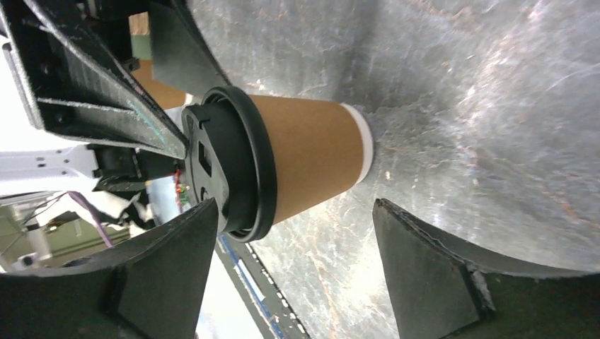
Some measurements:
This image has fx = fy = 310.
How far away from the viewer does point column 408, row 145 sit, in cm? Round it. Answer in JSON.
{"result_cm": 18}
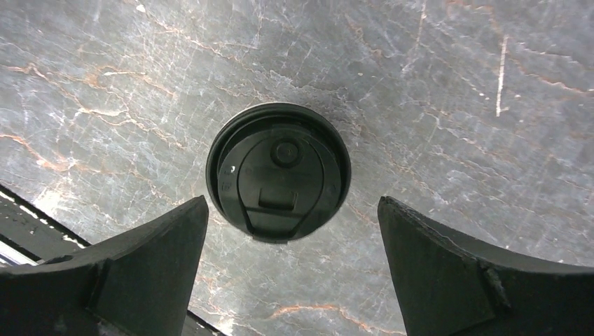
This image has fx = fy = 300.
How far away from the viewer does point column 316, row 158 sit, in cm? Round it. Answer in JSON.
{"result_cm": 17}
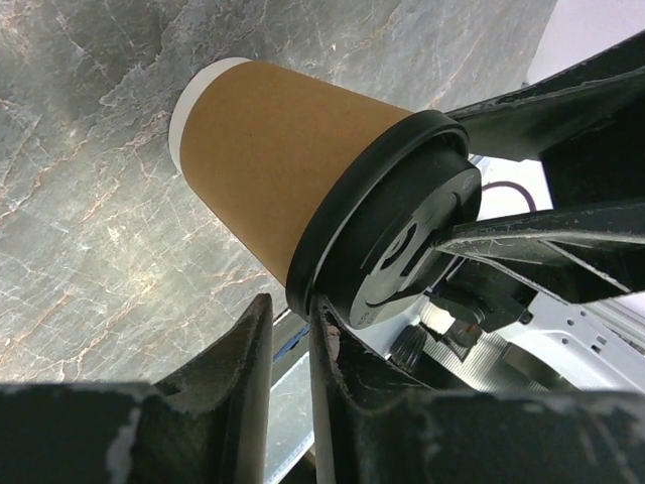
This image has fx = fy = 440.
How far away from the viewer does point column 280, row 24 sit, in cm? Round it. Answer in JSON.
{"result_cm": 20}
